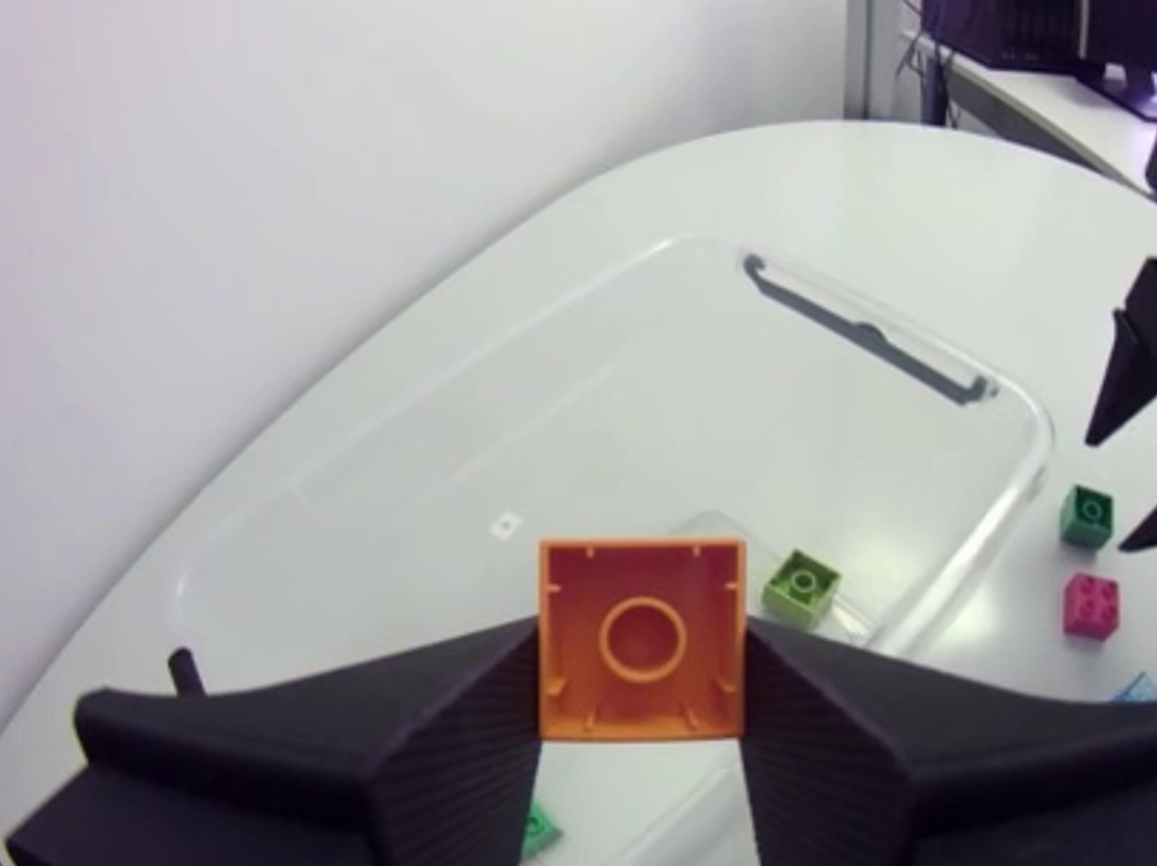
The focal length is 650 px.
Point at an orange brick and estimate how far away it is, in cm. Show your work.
Pixel: (642, 636)
Edge pixels: (641, 536), (641, 739)
Apparent span = 739 - 536 = 203 px
Real span ≈ 3.2 cm
Depth = focal length * real span / apparent span = 650 * 3.2 / 203 = 10.2 cm
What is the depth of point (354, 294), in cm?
54.1
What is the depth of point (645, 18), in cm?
67.0
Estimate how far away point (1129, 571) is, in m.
0.32
